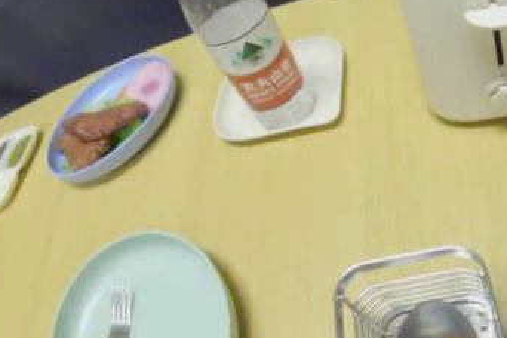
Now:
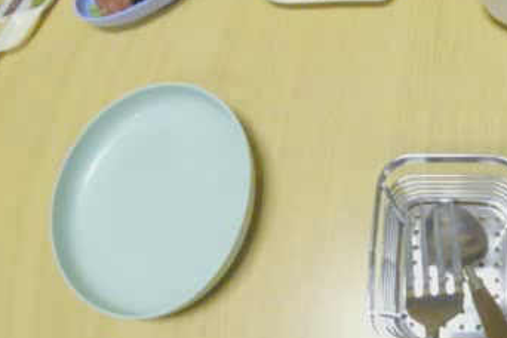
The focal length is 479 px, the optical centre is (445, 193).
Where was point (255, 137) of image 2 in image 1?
[231, 274]
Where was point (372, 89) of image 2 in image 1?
[336, 209]
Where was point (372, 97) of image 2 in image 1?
[338, 216]
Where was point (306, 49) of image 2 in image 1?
[266, 180]
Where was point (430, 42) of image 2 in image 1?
[383, 153]
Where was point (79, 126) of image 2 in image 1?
[67, 276]
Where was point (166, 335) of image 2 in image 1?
out of view
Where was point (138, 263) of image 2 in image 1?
out of view
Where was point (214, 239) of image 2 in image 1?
out of view
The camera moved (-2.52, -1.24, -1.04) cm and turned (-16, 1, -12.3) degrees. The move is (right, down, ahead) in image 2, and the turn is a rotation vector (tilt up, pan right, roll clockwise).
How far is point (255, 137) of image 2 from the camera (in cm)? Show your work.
In image 1: (231, 274)
Lens distortion: too large to triangulate
Estimated depth ≈ 35.7 cm
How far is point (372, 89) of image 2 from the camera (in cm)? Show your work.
In image 1: (336, 209)
Lens distortion: too large to triangulate
Estimated depth ≈ 36.8 cm
